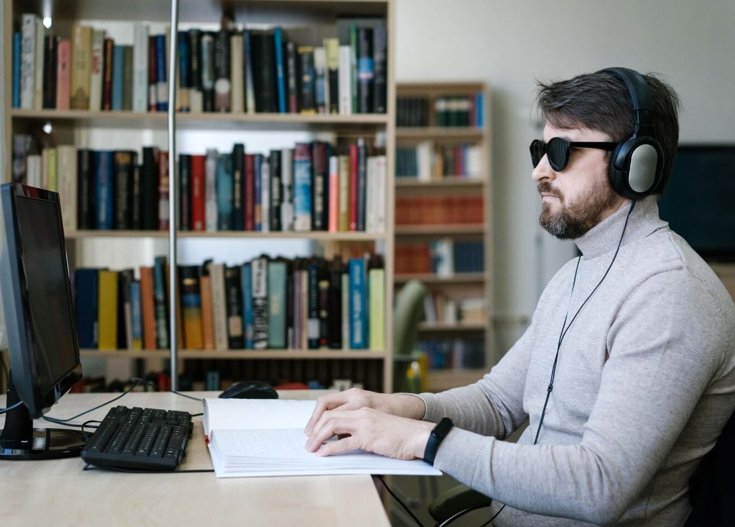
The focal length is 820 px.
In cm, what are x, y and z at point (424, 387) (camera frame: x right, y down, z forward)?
(30, 65, 429)

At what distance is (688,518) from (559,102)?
2.21 ft

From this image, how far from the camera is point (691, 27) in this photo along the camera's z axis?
625 centimetres

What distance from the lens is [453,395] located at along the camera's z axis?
152 cm

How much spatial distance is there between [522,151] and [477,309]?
125 cm

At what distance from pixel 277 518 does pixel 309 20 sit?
2.10 m

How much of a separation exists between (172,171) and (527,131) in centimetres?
451

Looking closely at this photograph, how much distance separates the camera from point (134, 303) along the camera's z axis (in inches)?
101

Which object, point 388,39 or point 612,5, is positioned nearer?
point 388,39

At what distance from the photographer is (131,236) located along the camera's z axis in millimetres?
2555

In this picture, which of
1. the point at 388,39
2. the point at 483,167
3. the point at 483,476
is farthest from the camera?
the point at 483,167

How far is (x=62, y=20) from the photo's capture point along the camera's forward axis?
8.89 ft

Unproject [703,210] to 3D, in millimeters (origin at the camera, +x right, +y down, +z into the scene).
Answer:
(2467, -389, 6026)

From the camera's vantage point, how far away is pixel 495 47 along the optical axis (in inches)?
242

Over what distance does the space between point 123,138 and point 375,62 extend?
1750 millimetres

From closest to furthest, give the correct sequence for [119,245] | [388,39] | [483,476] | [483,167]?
[483,476], [388,39], [119,245], [483,167]

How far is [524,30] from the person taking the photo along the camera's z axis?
20.1 ft

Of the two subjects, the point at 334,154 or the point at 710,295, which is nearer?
the point at 710,295

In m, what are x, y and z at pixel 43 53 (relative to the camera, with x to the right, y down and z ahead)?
(-1.00, -0.64, 2.50)

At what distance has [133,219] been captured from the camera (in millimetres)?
2595

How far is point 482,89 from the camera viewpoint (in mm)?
5891

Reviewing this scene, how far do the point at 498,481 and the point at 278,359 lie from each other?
1794 millimetres

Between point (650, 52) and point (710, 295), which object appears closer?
point (710, 295)
